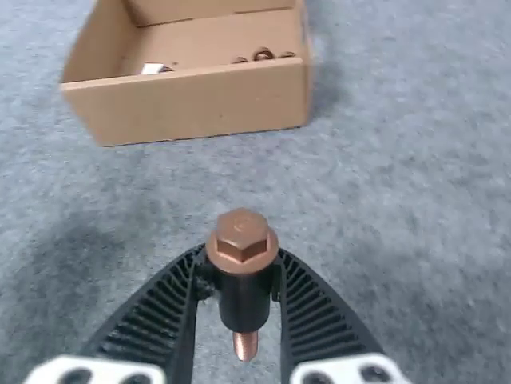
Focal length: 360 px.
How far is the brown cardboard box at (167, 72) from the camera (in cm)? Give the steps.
True size ≈ 19.0 cm
Edge pixels: (64, 72), (309, 72)
Size in the image = 309 − 64 = 245 px
Depth = focal length × true size ÷ size in the image = 360 × 19.0 ÷ 245 = 27.9 cm
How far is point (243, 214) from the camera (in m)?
0.116
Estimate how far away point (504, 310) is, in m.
0.208
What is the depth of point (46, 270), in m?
0.261
